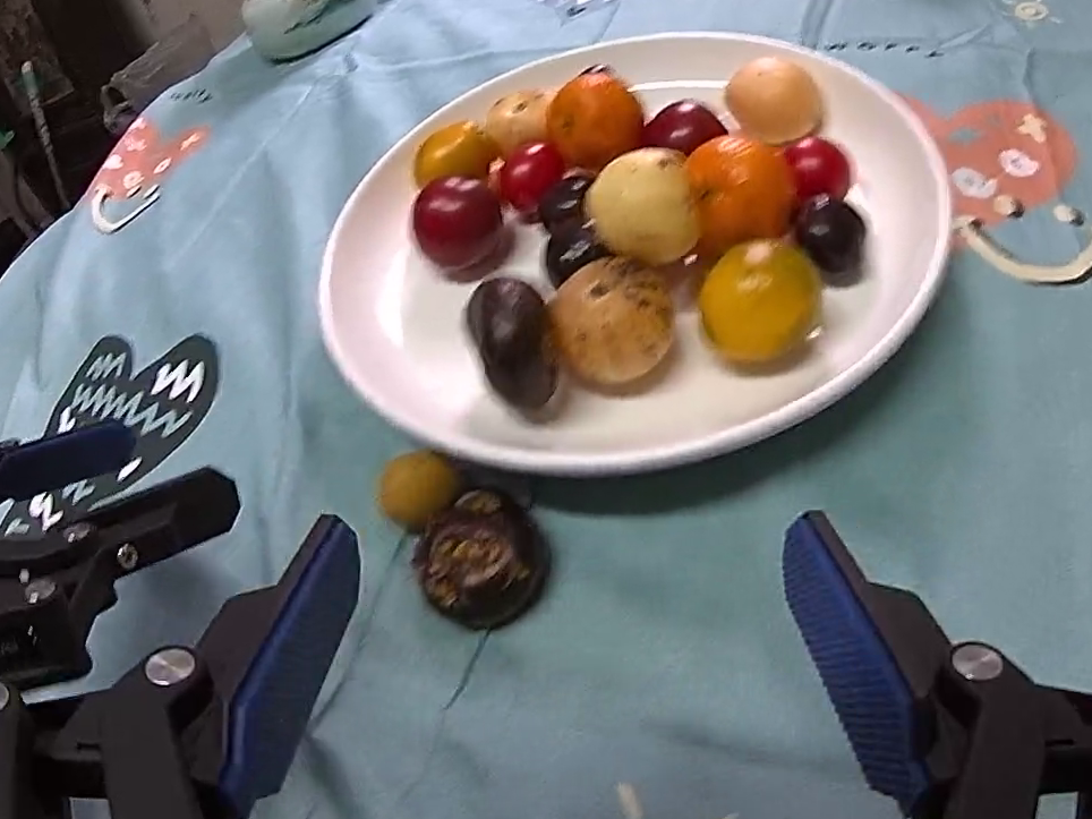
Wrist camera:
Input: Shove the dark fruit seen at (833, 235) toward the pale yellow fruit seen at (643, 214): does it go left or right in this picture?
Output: left
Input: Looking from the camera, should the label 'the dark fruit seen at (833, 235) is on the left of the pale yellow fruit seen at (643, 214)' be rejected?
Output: yes
